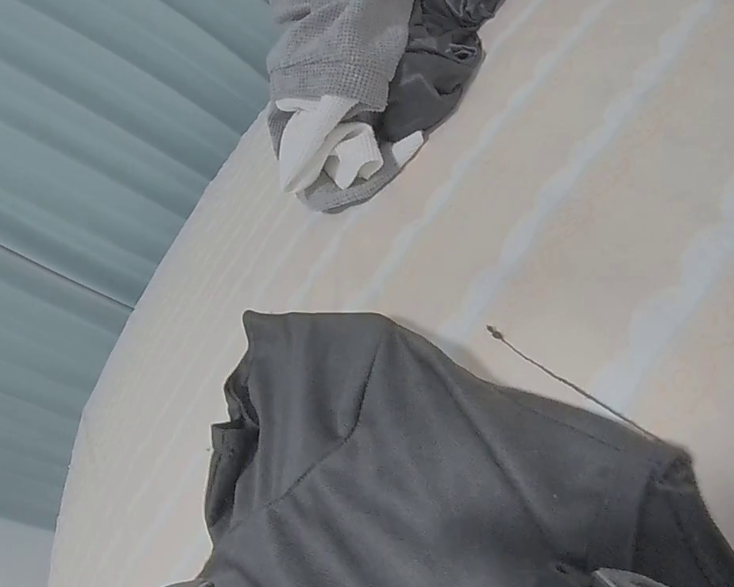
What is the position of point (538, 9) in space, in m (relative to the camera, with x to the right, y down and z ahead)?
(0.130, -0.233, 0.290)

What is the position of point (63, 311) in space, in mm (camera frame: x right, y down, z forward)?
(-1198, 25, 1433)

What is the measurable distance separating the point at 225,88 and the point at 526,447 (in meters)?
1.529

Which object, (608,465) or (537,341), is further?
(537,341)

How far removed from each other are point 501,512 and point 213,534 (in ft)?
0.664

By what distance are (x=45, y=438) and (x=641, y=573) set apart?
230.5cm

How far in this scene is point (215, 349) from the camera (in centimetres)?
41.9

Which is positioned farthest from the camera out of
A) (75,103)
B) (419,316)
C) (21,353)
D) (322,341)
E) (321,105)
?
(21,353)

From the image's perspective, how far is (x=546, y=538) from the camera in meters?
0.097

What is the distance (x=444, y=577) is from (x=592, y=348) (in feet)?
0.307

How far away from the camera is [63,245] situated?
4.419ft

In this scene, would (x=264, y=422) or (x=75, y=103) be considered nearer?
(x=264, y=422)

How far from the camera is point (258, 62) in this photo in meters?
1.333

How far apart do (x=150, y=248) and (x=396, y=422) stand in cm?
156.0

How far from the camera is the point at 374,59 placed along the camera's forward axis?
0.261 metres

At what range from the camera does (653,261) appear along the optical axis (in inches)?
5.06

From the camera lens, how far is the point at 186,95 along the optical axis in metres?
1.307

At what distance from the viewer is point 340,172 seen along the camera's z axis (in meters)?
0.317

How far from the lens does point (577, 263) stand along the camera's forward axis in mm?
153

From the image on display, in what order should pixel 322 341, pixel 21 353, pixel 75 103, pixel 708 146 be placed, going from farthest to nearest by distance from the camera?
pixel 21 353 → pixel 75 103 → pixel 322 341 → pixel 708 146

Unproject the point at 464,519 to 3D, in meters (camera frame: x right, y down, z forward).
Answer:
(0.032, 0.074, 0.120)

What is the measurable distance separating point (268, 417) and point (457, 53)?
0.295 m

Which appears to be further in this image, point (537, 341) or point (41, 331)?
point (41, 331)
